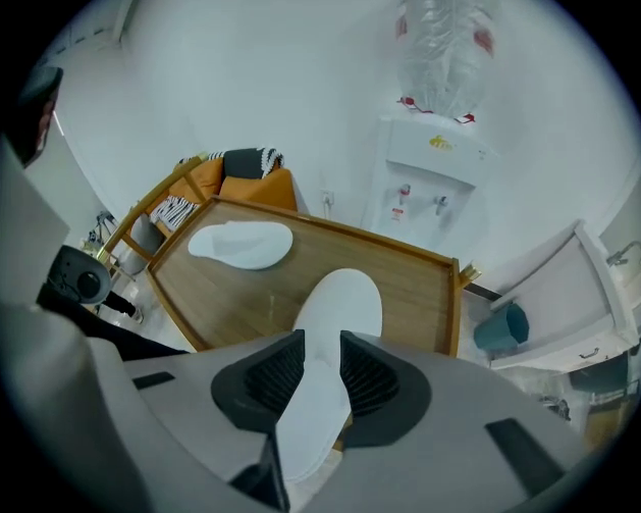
Camera-to-spot at column 320, row 142 range?
=> 25.4 inches
camera to the spot at column 286, row 215 distance pls
=> 12.7 inches
Give me the range from the camera to the spot at column 290, row 201.
=> 38.3 inches
Depth estimate for the spot at column 405, row 137, please.
=> 10.6 inches
How far away does the spot at column 220, row 264 sit from the point where this was shot?
=> 10.8 inches
